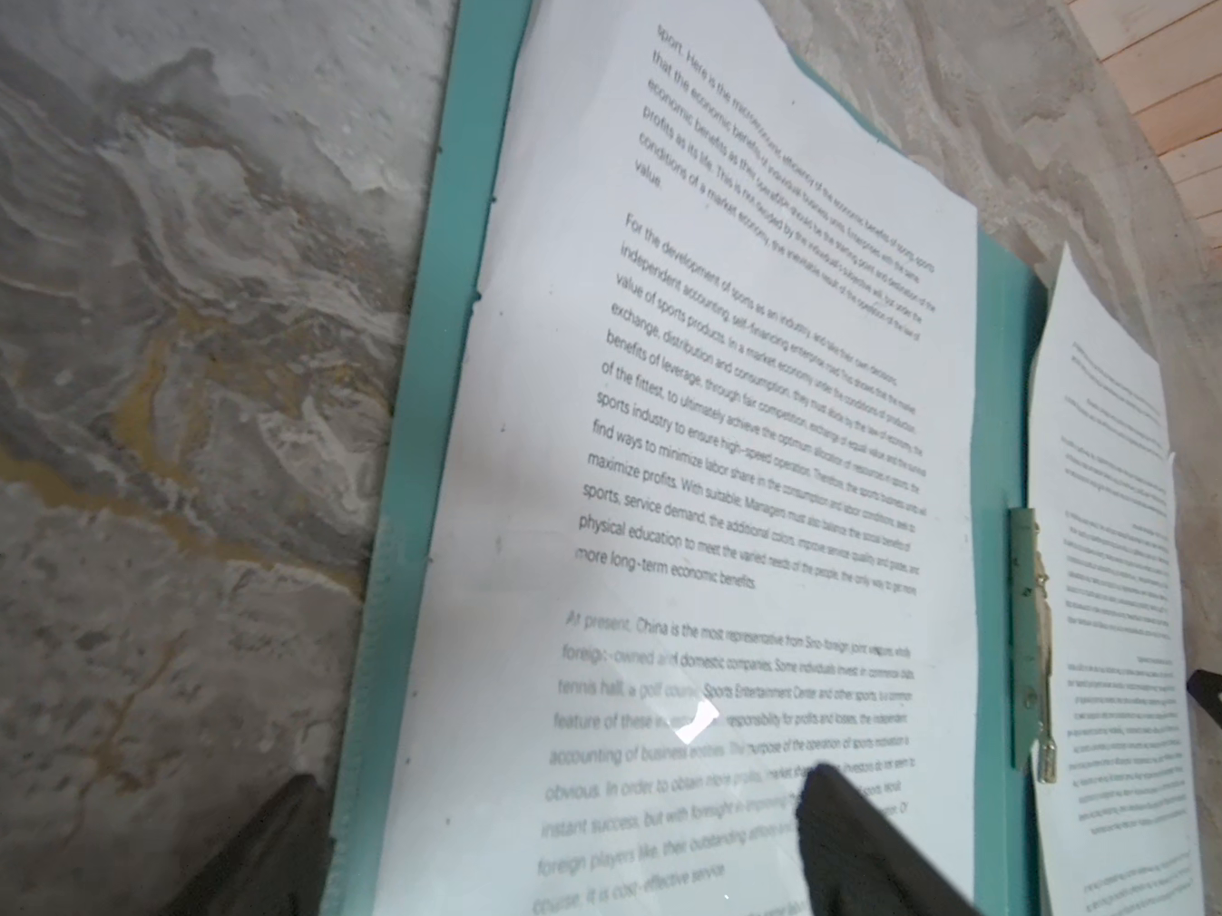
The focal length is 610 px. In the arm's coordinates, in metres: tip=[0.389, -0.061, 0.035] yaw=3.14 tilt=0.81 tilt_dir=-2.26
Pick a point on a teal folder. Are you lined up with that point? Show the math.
Teal folder: pixel (412, 463)
Going straight down, the gripper lands at: (484, 760)
Offset right in the picture ≈ -0.015 m
Offset up in the picture ≈ 0.051 m
Picture right, in the arm's axes = (cos(yaw), sin(yaw)) = (cos(3.14), sin(3.14)) = (-1.000, 0.002)
Picture up, in the arm's axes = (-sin(yaw), cos(yaw)) = (-0.002, -1.000)
Move = offset right × picture right + offset up × picture up = -0.015 × (-1.000, 0.002) + 0.051 × (-0.002, -1.000) = (0.015, -0.051) m
Target = tip + move = (0.389, -0.061) + (0.015, -0.051) = (0.404, -0.112) m
Distance to move = √(0.015² + (-0.051)²) = 0.053 m
Lined up (within 0.02 m)? 0.053 ≥ 0.02, so no
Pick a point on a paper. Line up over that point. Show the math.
Paper: pixel (1119, 844)
Going straight down, the gripper lands at: (484, 760)
Offset right in the picture ≈ 0.344 m
Offset up in the picture ≈ -0.100 m
Picture right, in the arm's axes = (cos(yaw), sin(yaw)) = (cos(3.14), sin(3.14)) = (-1.000, 0.002)
Picture up, in the arm's axes = (-sin(yaw), cos(yaw)) = (-0.002, -1.000)
Move = offset right × picture right + offset up × picture up = 0.344 × (-1.000, 0.002) + (-0.100) × (-0.002, -1.000) = (-0.344, 0.101) m
Target = tip + move = (0.389, -0.061) + (-0.344, 0.101) = (0.045, 0.040) m
Distance to move = √((-0.344)² + 0.101²) = 0.359 m
Lined up before the move (within 0.02 m)? 0.359 ≥ 0.02, so no
